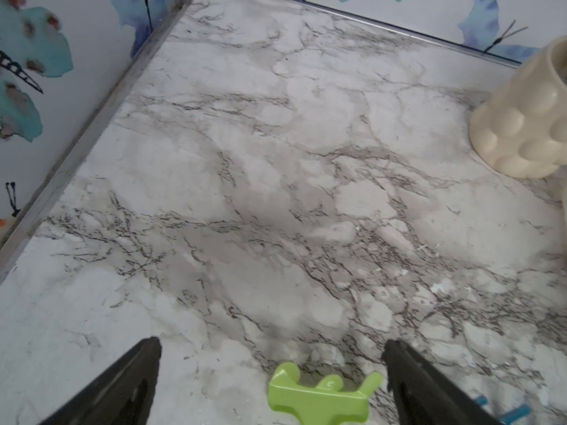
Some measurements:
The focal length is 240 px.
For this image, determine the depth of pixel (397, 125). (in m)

Looks like 0.276 metres.

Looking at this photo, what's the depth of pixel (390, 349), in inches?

About 3.7 inches.

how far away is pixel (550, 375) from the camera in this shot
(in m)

Close to 0.198 metres.

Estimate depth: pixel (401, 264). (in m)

Maybe 0.217 metres.

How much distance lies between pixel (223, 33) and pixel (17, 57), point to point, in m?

Around 0.210 metres.

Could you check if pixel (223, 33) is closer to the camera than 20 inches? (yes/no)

yes

